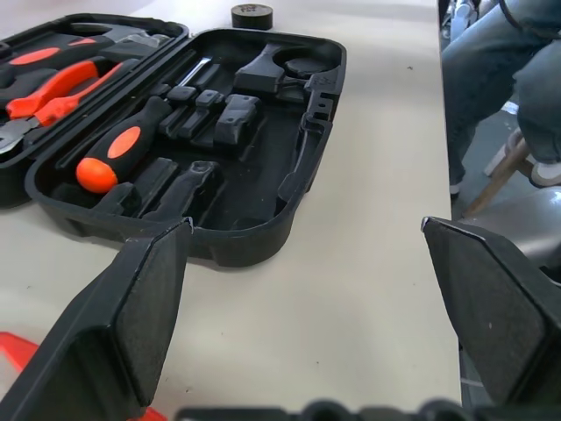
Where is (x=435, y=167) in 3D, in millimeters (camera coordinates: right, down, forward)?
(98, -28, 218)

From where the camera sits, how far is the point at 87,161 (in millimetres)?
182

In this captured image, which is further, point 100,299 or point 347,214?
point 347,214

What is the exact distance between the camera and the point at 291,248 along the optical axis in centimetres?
17.0

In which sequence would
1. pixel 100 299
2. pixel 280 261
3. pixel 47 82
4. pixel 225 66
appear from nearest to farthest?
pixel 100 299, pixel 280 261, pixel 47 82, pixel 225 66

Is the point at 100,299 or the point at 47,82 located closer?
the point at 100,299

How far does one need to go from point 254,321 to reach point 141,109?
17.6 centimetres

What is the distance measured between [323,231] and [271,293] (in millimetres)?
46

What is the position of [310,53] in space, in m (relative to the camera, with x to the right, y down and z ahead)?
(0.027, -0.138, 0.299)

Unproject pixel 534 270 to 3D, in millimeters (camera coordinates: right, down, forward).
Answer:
(50, 12, 67)

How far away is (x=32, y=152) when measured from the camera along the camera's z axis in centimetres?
18.5

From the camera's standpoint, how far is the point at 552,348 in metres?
0.057

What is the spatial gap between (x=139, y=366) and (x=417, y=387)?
0.098 m

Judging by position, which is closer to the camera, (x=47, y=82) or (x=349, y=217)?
(x=349, y=217)

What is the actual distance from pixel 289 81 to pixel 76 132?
153mm

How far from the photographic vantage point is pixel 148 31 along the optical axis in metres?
0.326

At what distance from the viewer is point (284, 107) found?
0.261 metres

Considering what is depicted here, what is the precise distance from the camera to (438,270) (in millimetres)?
95

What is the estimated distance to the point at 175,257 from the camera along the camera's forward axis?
0.090m

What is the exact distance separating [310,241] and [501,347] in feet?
0.362

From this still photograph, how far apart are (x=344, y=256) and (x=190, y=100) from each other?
0.155 m

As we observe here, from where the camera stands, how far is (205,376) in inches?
4.91

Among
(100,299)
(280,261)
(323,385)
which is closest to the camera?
(100,299)
